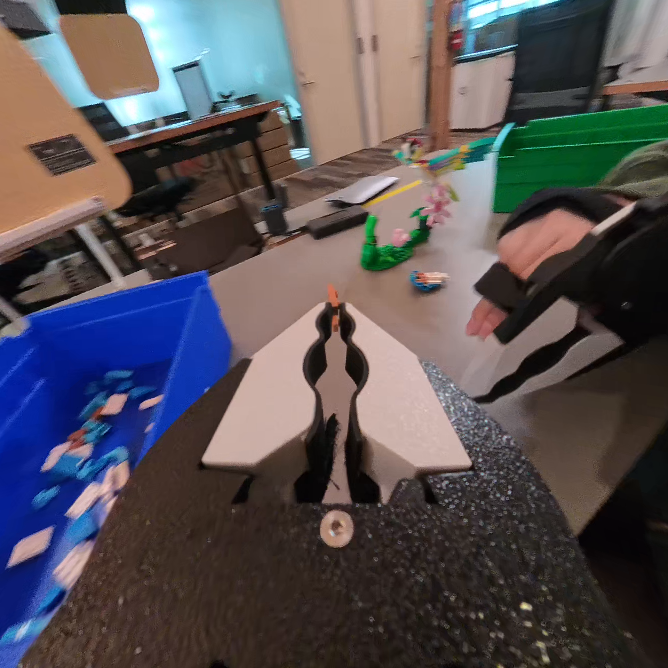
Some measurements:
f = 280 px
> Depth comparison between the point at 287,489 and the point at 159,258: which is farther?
The point at 159,258, I'd say.
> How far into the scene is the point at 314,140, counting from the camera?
That's 3.894 m.
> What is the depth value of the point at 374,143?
Estimated at 4.300 m.
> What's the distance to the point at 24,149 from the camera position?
The depth is 0.364 m.
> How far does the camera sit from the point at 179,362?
I'd say 0.220 m.
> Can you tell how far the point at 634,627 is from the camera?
Depth: 0.198 m.
